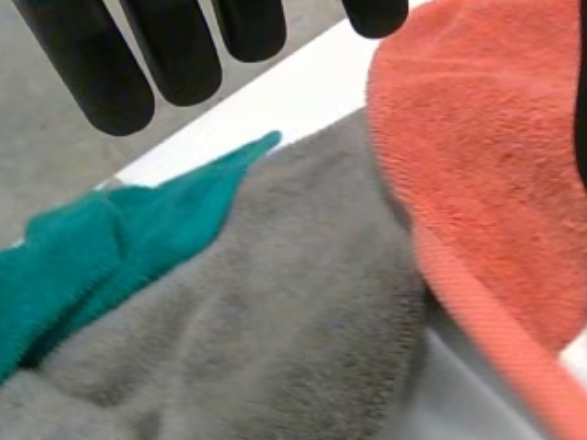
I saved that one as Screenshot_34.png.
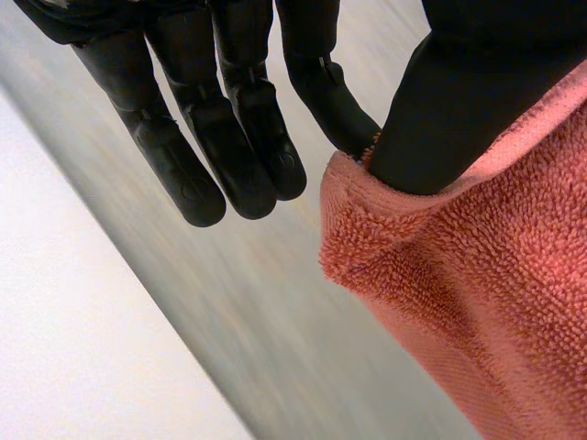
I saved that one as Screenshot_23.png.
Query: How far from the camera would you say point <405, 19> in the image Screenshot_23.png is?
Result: Approximately 55.9 centimeters
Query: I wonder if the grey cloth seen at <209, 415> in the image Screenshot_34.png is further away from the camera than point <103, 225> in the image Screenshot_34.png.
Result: No
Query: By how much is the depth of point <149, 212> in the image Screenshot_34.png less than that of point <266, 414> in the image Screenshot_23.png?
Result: 7.4 centimeters
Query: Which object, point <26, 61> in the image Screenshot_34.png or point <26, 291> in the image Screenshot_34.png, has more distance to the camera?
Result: Point <26, 61> in the image Screenshot_34.png
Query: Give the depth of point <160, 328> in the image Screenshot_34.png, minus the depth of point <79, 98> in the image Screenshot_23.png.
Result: -26.1 centimeters
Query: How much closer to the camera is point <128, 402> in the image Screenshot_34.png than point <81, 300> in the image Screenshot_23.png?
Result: 22.6 centimeters
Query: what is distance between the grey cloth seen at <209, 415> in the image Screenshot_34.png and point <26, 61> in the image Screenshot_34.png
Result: Approximately 42.6 centimeters
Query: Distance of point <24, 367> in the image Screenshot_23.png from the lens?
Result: Approximately 50.5 centimeters
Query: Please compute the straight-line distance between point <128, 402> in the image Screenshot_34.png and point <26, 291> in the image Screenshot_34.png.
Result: Approximately 7.9 centimeters
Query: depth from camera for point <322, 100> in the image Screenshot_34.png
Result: Approximately 53.3 centimeters
